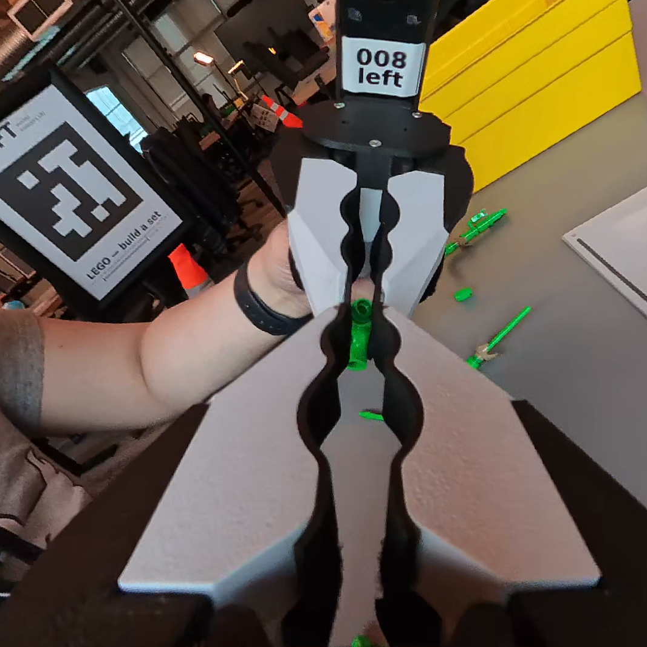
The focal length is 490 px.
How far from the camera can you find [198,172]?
349.1cm

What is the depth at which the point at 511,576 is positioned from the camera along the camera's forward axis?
0.061 m

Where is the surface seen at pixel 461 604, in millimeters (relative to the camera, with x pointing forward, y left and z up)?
(65, -20, -40)

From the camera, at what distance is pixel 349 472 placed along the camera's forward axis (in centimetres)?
28.3

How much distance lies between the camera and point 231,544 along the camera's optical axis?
0.226 feet

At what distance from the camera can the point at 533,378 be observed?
24.7 cm

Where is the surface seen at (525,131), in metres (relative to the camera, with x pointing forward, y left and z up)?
(0.419, -0.179, 0.165)

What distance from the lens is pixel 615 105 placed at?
15.90 inches

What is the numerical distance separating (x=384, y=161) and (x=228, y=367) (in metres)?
0.240

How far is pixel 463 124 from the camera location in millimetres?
417

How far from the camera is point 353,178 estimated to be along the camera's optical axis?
213mm

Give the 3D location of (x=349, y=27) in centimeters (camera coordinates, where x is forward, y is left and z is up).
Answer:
(22.9, -1.4, 13.3)

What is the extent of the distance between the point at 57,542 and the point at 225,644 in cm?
3.1

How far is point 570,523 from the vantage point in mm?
67
